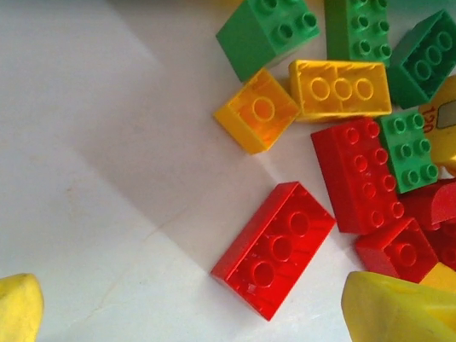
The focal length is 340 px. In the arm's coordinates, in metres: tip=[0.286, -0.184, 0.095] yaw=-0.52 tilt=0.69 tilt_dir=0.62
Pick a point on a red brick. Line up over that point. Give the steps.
Red brick: pixel (273, 247)
Going straight down, the gripper lands at: (140, 261)
Error right in the picture ≈ 0.062 m
Error up in the picture ≈ 0.006 m
Picture right, in the arm's axes = (cos(yaw), sin(yaw)) = (cos(-0.52), sin(-0.52)) = (0.868, -0.497)
Picture up, in the arm's axes = (-sin(yaw), cos(yaw)) = (0.497, 0.868)
Move = error right * picture right + error up * picture up = 0.062 * (0.868, -0.497) + 0.006 * (0.497, 0.868) = (0.057, -0.026) m
Target = tip + move = (0.286, -0.184) + (0.057, -0.026) = (0.343, -0.210) m
Length of the move = sqrt(0.057^2 + (-0.026)^2) = 0.063 m
Lined up to begin with (within 0.02 m)? 0.063 >= 0.02, so no
